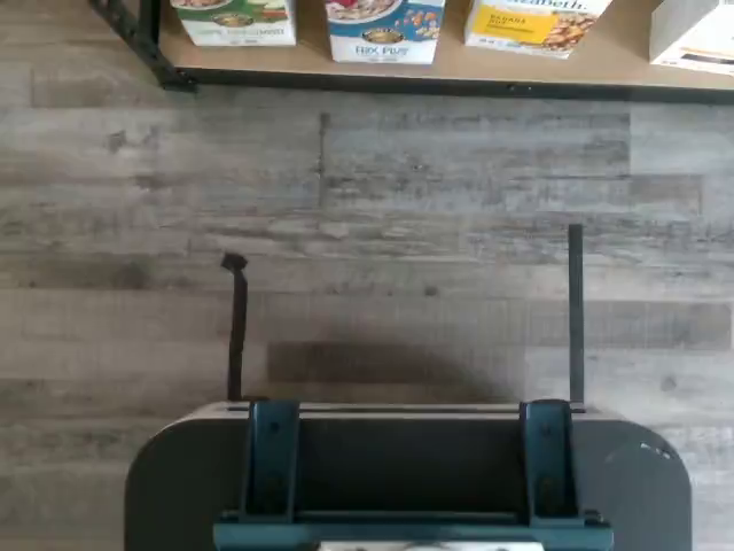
- depth of the surface at 576,340 relative to the surface at 284,530, how much more
- roughly 38.7 centimetres
- Work out how far the surface at 33,136 is from the surface at 538,137.
- roughly 69.4 centimetres
- Estimate how far from the lens the surface at 33,136 is.
- roughly 95.8 centimetres
- Out of the surface at 562,414 and the surface at 411,129, which one is the farther away?
- the surface at 411,129
- distance from camera to the surface at 538,137?
- roughly 95.1 centimetres
- Let me know the depth of the surface at 197,111.
- roughly 95.6 centimetres
